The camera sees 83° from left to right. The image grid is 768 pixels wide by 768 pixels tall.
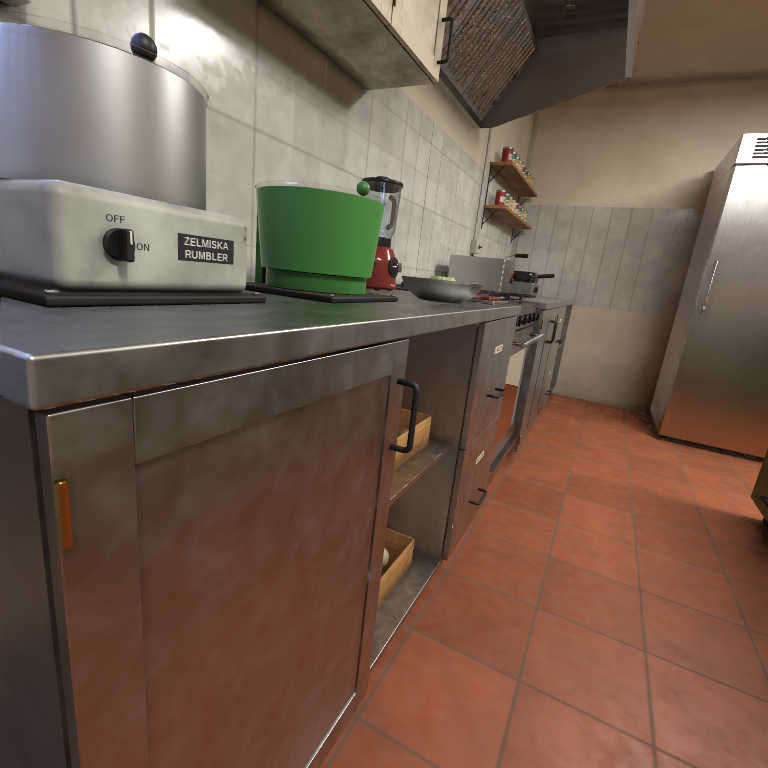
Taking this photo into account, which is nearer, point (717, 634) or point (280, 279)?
point (280, 279)

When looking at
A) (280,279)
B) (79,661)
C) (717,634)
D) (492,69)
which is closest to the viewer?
(79,661)

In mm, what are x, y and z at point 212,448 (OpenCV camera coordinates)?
(-159, 60, 399)

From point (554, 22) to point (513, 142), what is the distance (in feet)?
4.072

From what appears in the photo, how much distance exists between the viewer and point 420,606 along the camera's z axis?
51.56 inches

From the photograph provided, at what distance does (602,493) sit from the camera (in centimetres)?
218.4

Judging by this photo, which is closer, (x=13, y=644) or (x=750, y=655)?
(x=13, y=644)

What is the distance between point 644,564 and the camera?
1.636 meters

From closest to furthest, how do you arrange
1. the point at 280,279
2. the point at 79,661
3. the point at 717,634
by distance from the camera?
the point at 79,661 < the point at 280,279 < the point at 717,634

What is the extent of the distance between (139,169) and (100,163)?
0.037m

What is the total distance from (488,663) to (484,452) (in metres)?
0.645

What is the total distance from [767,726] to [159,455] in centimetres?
152.5

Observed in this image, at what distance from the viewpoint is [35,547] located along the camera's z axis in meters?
0.302

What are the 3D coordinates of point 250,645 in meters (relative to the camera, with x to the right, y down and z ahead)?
(-0.160, 0.314, 0.519)

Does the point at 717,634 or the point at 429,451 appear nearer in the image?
the point at 429,451

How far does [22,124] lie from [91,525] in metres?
0.419

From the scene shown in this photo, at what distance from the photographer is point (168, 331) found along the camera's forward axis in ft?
1.181

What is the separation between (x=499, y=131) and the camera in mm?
3059

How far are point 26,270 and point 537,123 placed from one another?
14.439 feet

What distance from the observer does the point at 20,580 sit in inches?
12.78

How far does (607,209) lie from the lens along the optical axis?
3.712 metres

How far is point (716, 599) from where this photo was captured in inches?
58.40

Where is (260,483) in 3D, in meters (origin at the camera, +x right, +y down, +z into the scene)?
(-0.135, 0.109, 0.472)
